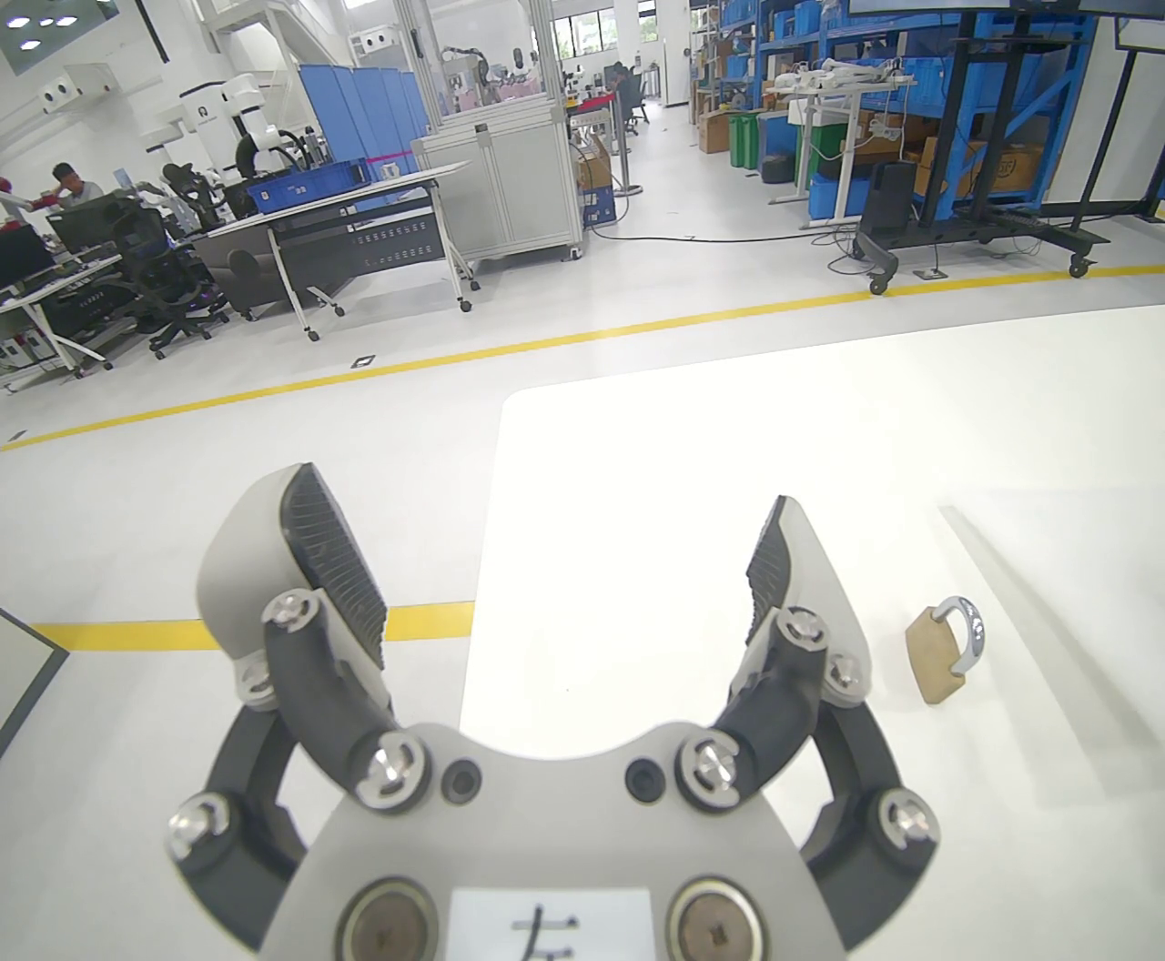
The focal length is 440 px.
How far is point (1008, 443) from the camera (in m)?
0.346
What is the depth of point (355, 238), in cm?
254.2
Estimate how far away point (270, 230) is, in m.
2.447
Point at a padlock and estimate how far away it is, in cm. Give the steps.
Pixel: (942, 650)
Endpoints: (934, 606), (961, 686)
Apparent size = √((961 − 934)² + (686 − 606)²) = 84 px
Actual size ≈ 4.2 cm
Distance = focal length × actual size / apparent size = 440 × 4.2 / 84 = 22.0 cm
